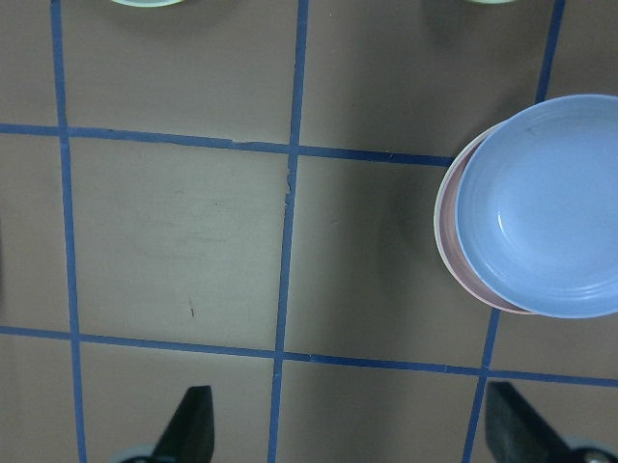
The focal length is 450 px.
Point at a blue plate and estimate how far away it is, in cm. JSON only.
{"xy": [537, 206], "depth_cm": 46.5}
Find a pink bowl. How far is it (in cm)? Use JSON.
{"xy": [447, 240], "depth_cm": 45.8}
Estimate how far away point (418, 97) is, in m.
0.45
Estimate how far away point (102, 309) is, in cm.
52.2
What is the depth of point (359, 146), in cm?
46.2
